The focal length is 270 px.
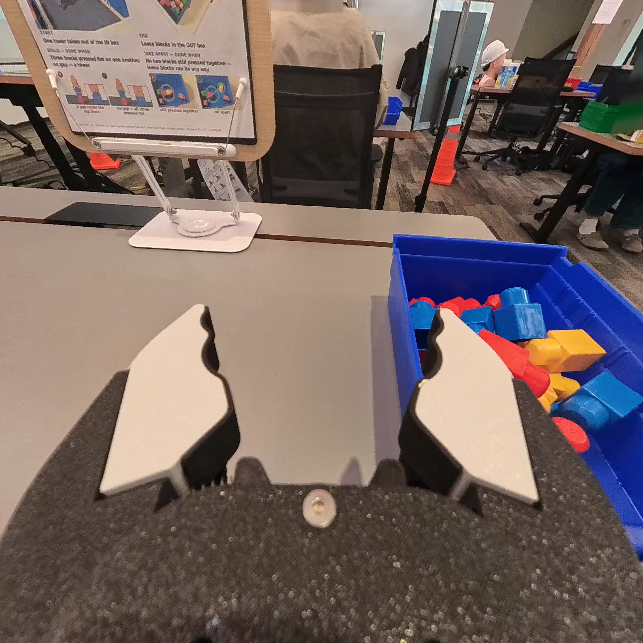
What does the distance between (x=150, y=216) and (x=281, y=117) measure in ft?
2.245

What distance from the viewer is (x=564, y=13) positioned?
4.742 metres

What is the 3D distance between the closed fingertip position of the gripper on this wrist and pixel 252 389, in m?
0.188

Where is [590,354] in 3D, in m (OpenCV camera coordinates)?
(0.260, 0.032, 0.261)

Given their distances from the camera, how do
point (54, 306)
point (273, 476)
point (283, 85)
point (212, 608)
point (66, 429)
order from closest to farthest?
point (212, 608)
point (273, 476)
point (66, 429)
point (54, 306)
point (283, 85)

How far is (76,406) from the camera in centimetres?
27.4

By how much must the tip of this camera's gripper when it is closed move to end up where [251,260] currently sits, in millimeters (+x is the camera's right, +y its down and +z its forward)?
(-125, -99, 334)

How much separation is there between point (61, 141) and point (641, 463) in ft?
16.679

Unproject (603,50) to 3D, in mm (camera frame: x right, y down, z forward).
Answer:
(4668, -4474, 4458)

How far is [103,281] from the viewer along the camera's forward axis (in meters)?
0.420

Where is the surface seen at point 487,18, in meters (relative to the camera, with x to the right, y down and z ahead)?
(0.520, -0.946, 0.843)

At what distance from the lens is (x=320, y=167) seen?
1.170m

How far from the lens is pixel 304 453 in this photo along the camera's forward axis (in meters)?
0.248

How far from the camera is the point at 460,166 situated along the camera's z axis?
137.70 inches

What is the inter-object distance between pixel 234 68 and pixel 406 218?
1.374ft

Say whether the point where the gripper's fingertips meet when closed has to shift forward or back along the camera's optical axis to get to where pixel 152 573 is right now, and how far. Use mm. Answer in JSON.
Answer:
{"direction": "back", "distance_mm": 102}

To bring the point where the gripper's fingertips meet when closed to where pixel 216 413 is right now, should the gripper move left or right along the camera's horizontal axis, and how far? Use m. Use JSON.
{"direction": "left", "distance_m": 0.027}

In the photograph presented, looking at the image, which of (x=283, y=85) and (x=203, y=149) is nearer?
(x=203, y=149)

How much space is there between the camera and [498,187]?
302.4 cm

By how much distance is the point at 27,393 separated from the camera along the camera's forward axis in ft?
0.927

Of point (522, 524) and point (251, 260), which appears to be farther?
point (251, 260)

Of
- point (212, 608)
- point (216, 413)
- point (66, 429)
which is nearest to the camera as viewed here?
point (212, 608)

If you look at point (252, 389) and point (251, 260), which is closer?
point (252, 389)

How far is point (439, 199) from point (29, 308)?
308.2cm

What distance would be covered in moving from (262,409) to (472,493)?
24.6 centimetres

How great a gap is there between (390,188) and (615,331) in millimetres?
3065

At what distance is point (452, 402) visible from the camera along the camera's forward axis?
75mm
